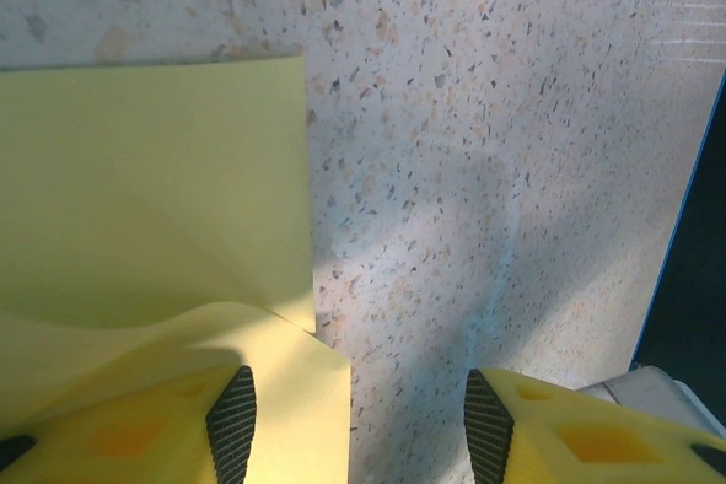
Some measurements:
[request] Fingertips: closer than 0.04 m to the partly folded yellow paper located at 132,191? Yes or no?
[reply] No.
